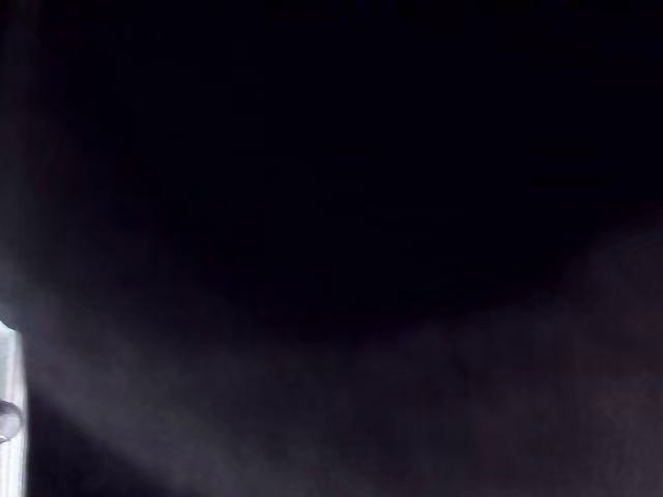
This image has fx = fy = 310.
the spot at pixel 130,208 z distance from camera: 8cm.
camera range to the spot at pixel 84,176: 8cm.
depth of the spot at pixel 497,405: 8cm.
farther from viewpoint the spot at pixel 33,262 vs the spot at pixel 140,474: The spot at pixel 140,474.
